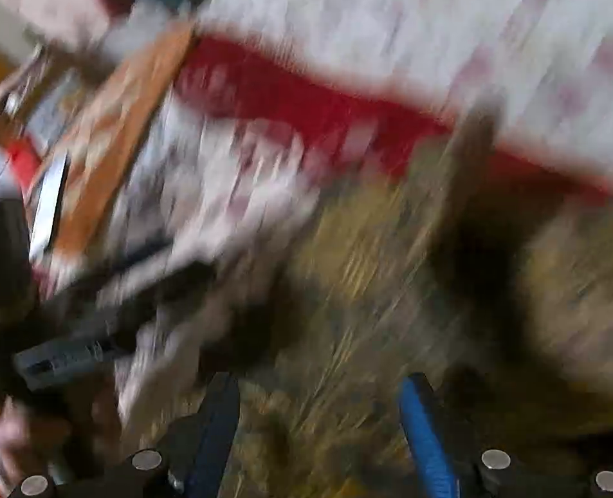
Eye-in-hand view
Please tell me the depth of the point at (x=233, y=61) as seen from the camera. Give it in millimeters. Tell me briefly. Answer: From the viewpoint of this photo, the point at (x=233, y=61) is 470 millimeters away.
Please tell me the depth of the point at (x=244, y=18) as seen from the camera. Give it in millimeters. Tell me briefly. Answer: From the viewpoint of this photo, the point at (x=244, y=18) is 533 millimeters away.
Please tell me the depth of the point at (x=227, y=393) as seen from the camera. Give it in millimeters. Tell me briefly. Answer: From the viewpoint of this photo, the point at (x=227, y=393) is 104 millimeters away.
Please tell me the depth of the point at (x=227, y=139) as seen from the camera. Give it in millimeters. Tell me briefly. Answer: From the viewpoint of this photo, the point at (x=227, y=139) is 465 millimeters away.
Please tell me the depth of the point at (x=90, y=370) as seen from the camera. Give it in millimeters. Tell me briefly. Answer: From the viewpoint of this photo, the point at (x=90, y=370) is 168 millimeters away.
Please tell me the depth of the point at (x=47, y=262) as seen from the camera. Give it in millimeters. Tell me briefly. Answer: From the viewpoint of this photo, the point at (x=47, y=262) is 488 millimeters away.
